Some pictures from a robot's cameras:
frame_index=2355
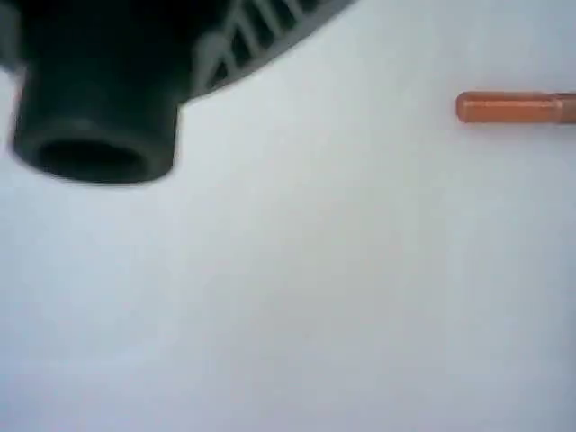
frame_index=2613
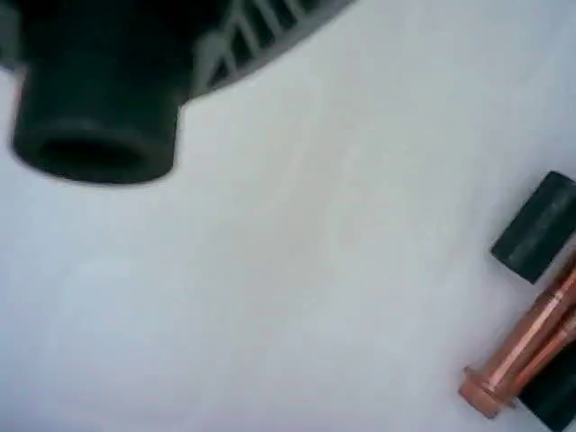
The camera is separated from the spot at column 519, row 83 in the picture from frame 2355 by 25.7 centimetres.
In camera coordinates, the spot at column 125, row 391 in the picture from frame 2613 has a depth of 25.8 centimetres.
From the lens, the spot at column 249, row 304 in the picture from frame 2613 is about 26.9 centimetres away.
